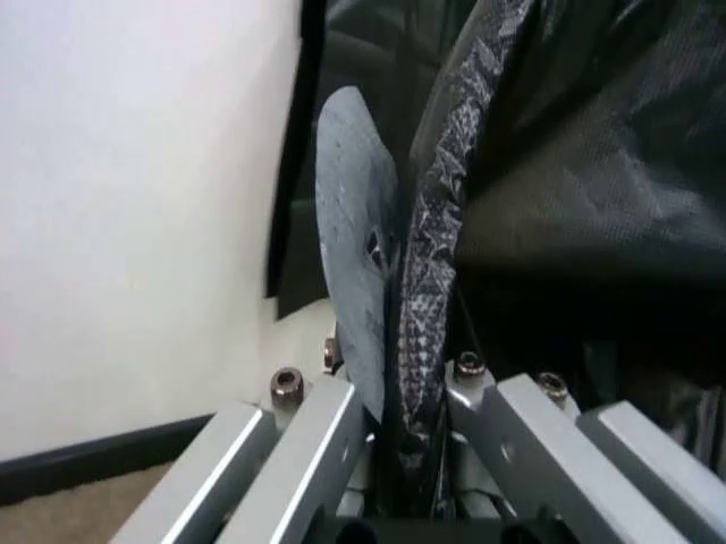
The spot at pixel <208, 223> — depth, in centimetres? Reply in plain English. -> Seen from the camera, the spot at pixel <208, 223> lies at a depth of 37.0 cm.
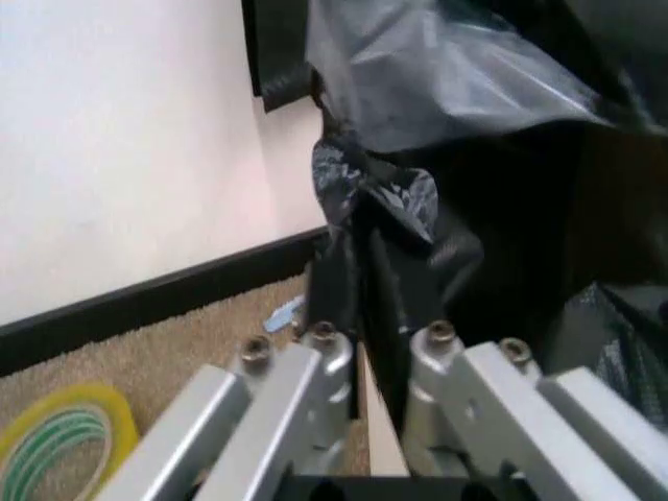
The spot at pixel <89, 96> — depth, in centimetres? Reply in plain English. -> Seen from the camera, the spot at pixel <89, 96> lies at a depth of 30.1 cm.
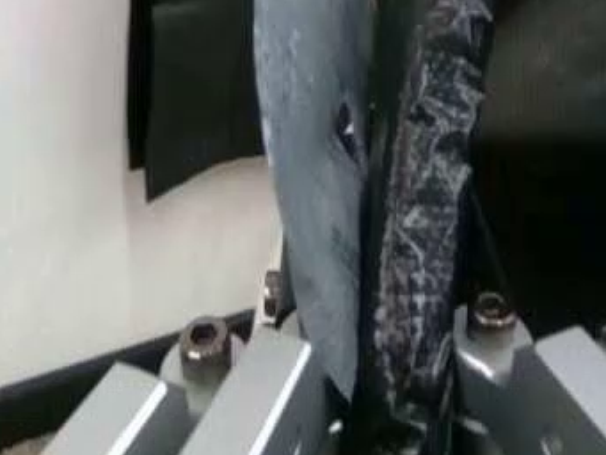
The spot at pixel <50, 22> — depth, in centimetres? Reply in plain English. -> Seen from the camera, the spot at pixel <50, 22> lies at a depth of 36.8 cm.
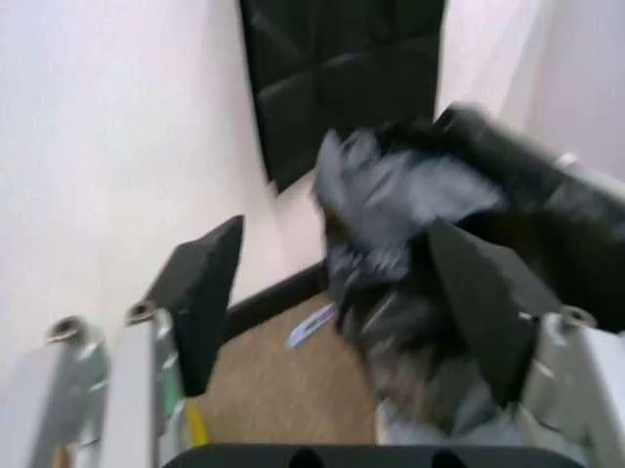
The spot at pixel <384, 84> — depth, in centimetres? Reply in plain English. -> Seen from the camera, the spot at pixel <384, 84> lies at a depth of 47.4 cm.
